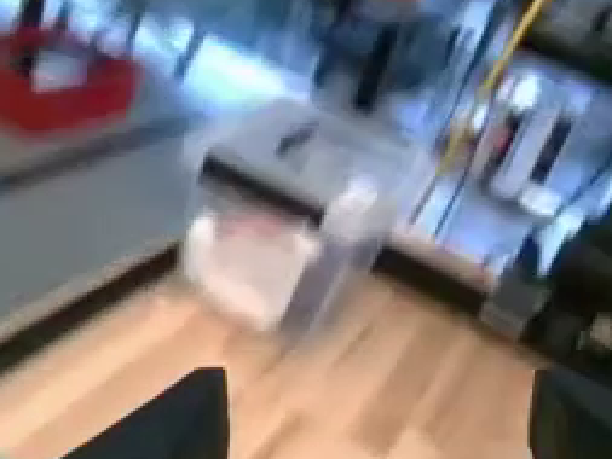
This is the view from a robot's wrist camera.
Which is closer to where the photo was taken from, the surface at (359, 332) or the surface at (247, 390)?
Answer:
surface at (247, 390)
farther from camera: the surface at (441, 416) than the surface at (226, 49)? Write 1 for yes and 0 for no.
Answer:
0
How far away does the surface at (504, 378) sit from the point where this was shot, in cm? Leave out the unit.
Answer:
84.5
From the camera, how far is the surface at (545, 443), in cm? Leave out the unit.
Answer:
9.7
